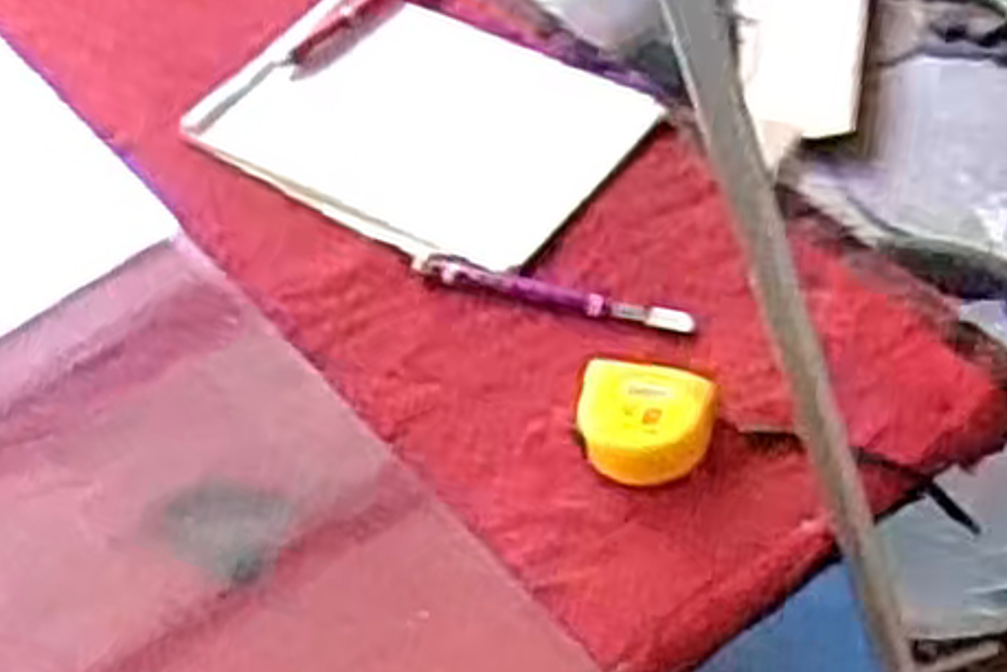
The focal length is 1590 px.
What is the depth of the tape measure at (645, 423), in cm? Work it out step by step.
Edge pixels: (574, 422), (715, 422)
Physical span: about 7.5 cm
Span in pixels = 715 - 574 = 141 px
Depth = focal length * physical span / span in pixels = 1590 * 7.5 / 141 = 84.6 cm
